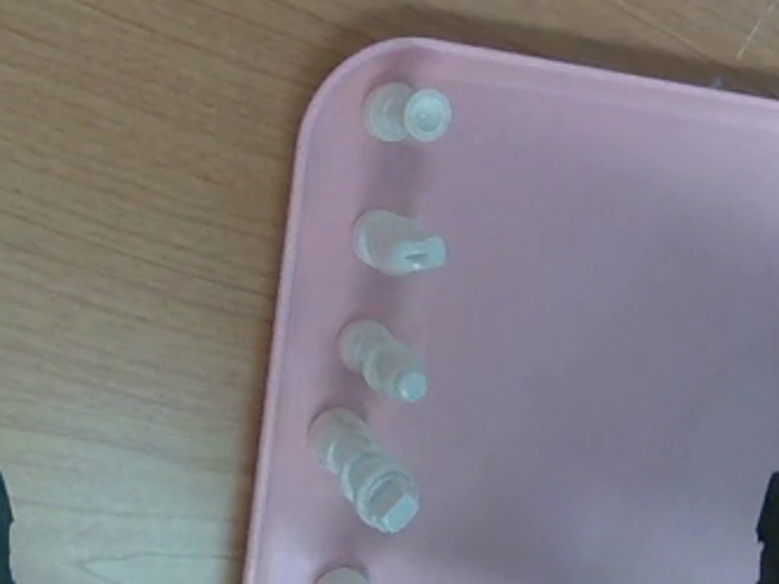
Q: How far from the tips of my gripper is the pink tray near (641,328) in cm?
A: From the end effector fingertips to the pink tray it is 23.1 cm.
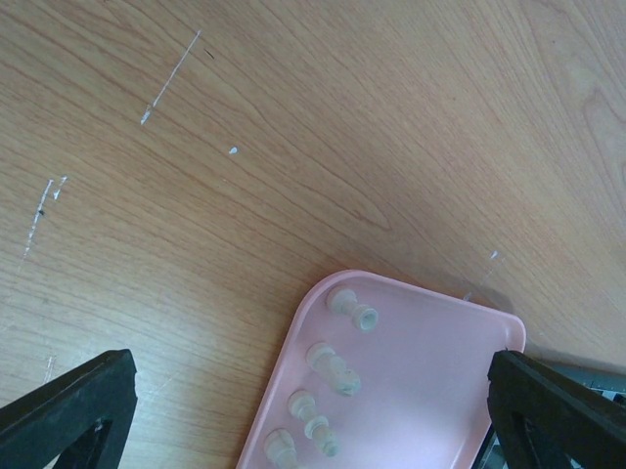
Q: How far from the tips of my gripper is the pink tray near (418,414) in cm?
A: From the end effector fingertips to the pink tray it is 23.7 cm.
